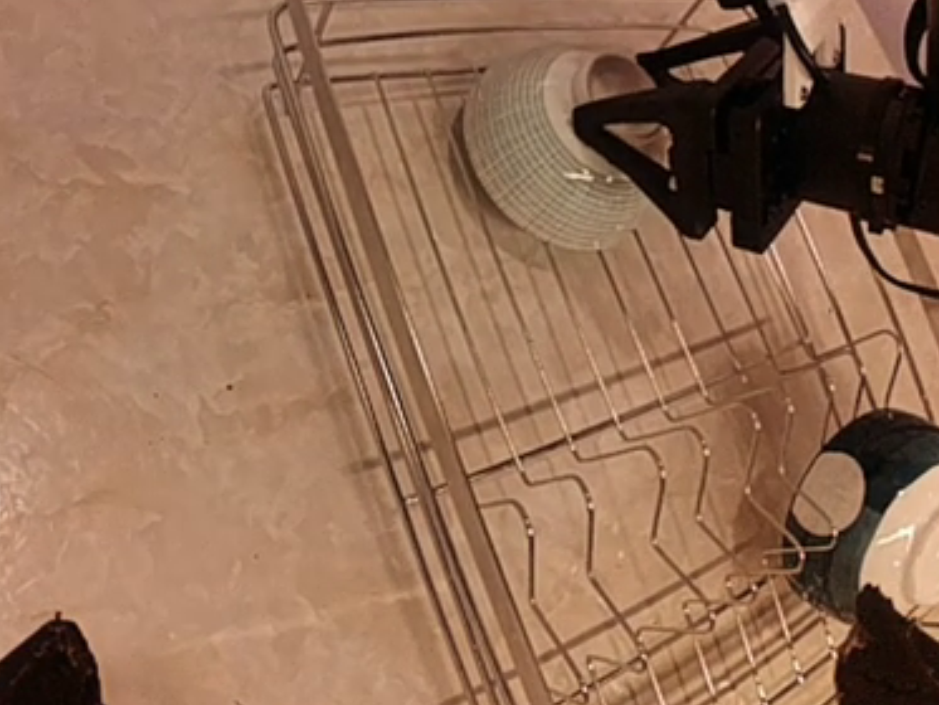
A puck slides from the bowl at (887, 512) horizontally toward the left border of the image. Will it go over the image's central vertical line? -> yes
If the robot kept only the right half of the image, would the bowl at (887, 512) still be visible? -> yes
